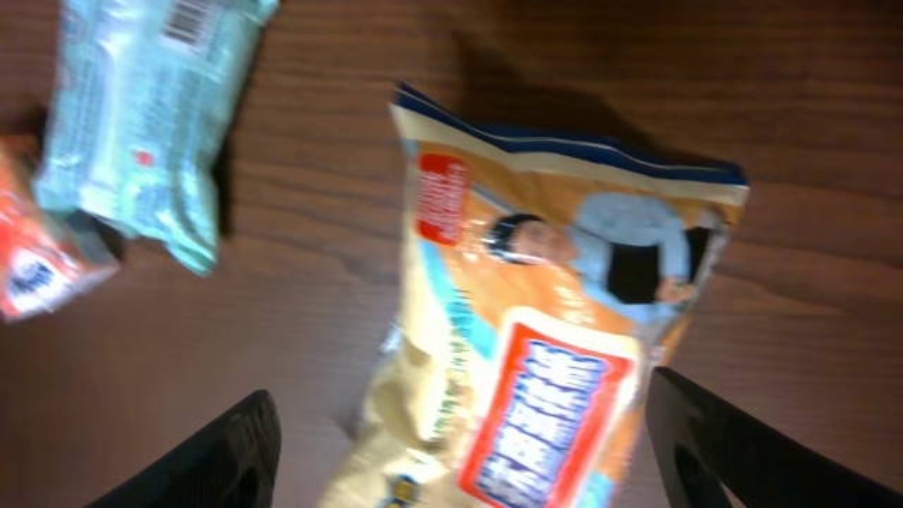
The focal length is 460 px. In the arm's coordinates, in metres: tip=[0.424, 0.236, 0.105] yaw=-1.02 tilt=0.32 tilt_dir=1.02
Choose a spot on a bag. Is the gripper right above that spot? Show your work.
Bag: pixel (155, 54)
Where the gripper would land: (475, 329)
Offset right in the image ≈ -0.123 m
Offset up in the image ≈ 0.098 m
Image right, in the arm's axes = (cos(yaw), sin(yaw)) = (cos(-1.02), sin(-1.02)) = (0.523, -0.852)
Image up, in the arm's axes = (-sin(yaw), cos(yaw)) = (0.852, 0.523)
Move = offset right × image right + offset up × image up = -0.123 × (0.523, -0.852) + 0.098 × (0.852, 0.523) = (0.019, 0.156) m
New position = tip + move = (0.424, 0.236) + (0.019, 0.156) = (0.443, 0.392) m
Length of the move = √(0.019² + 0.156²) = 0.157 m
Lined up (within 0.02 m)? 0.157 ≥ 0.02, so no
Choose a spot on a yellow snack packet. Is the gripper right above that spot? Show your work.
Yellow snack packet: pixel (566, 230)
Where the gripper would land: (475, 329)
Offset right in the image ≈ 0.028 m
Offset up in the image ≈ 0.034 m
Image right, in the arm's axes = (cos(yaw), sin(yaw)) = (cos(-1.02), sin(-1.02)) = (0.523, -0.852)
Image up, in the arm's axes = (-sin(yaw), cos(yaw)) = (0.852, 0.523)
Move = offset right × image right + offset up × image up = 0.028 × (0.523, -0.852) + 0.034 × (0.852, 0.523) = (0.044, -0.006) m
New position = tip + move = (0.424, 0.236) + (0.044, -0.006) = (0.468, 0.230) m
Length of the move = √(0.044² + (-0.006)²) = 0.044 m
Lined up (within 0.02 m)? 0.044 ≥ 0.02, so no
